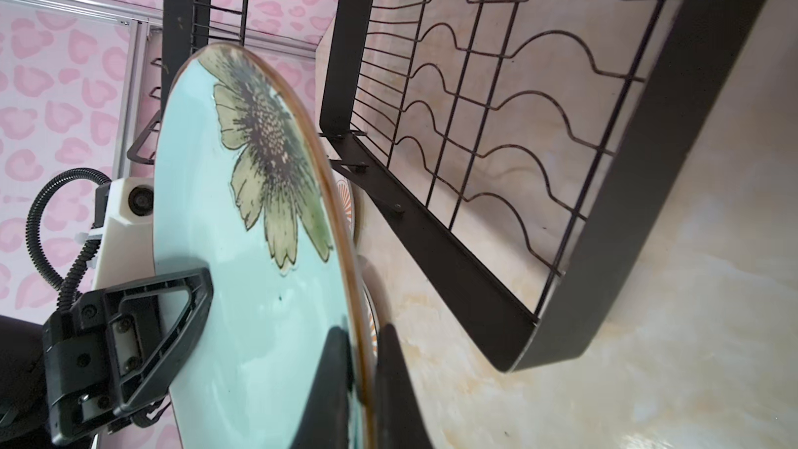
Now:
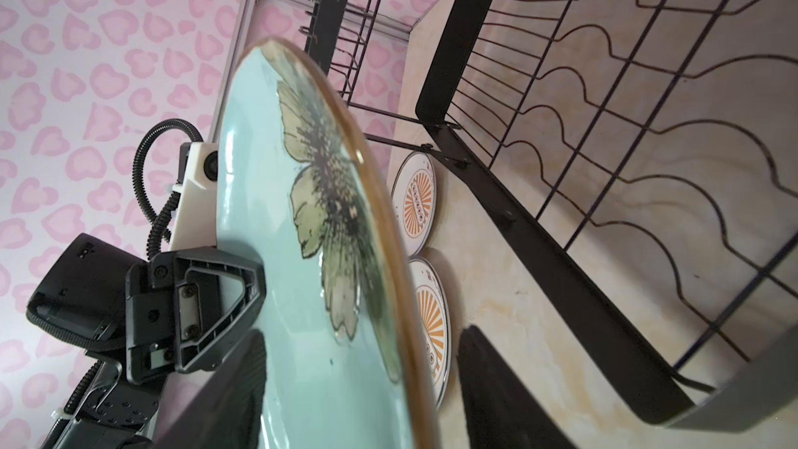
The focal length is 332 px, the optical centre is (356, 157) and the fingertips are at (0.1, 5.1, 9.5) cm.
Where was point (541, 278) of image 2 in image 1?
[422, 259]
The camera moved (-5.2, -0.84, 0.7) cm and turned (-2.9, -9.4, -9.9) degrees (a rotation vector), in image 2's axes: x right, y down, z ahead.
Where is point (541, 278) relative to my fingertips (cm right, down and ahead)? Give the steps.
Same point in image 1: (422, 259)
Lens distortion: small
Corrected for the turn = (422, 259) rotated by (2.9, 9.4, 9.9) degrees = (461, 260)
Disparity in x = 461 - 541 = -80 px
Pixels from centre = 461 - 356 = 105 px
Depth = (focal length * move right - pixels from centre * move ahead) / disparity = (332 * (-5.2) - 105 * 0.7) / (-80) = (-1726.4 - 73.5) / (-80) = -1799.9 / (-80) = 22.5 cm
Right of the camera ~ 12.5 cm
Down from the camera ~ 7.7 cm
Offset = (right, down, depth) - fingertips = (12.5, 7.7, 22.5) - (0.1, 5.1, 9.5) = (12.4, 2.6, 13.0) cm
If I closed now, would that point be between the fingertips? no
